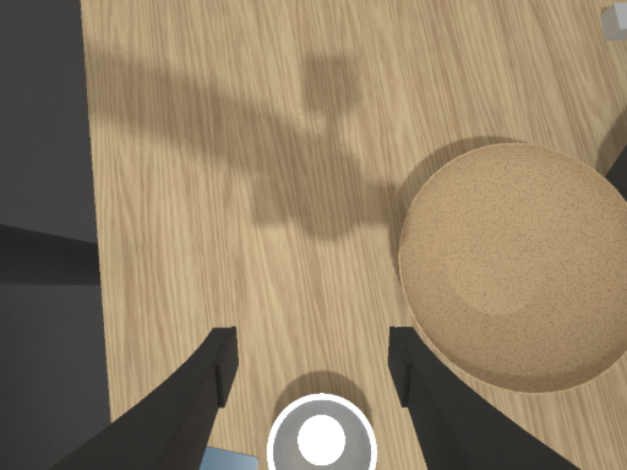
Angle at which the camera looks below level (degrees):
81
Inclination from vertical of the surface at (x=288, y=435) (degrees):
51
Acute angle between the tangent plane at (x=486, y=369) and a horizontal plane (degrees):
49
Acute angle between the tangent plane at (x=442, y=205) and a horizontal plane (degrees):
35
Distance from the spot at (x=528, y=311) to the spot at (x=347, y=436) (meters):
0.186
